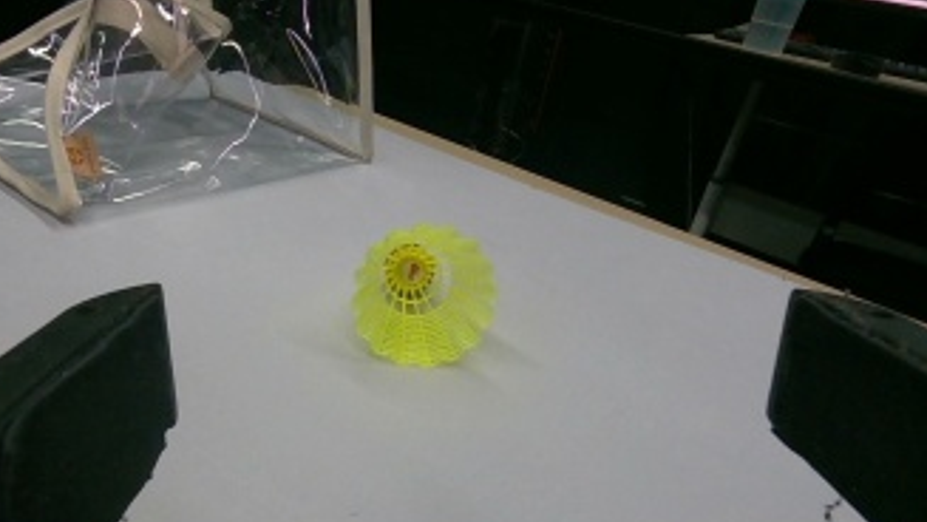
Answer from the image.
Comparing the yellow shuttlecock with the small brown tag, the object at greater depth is the small brown tag.
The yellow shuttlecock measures 6 cm across.
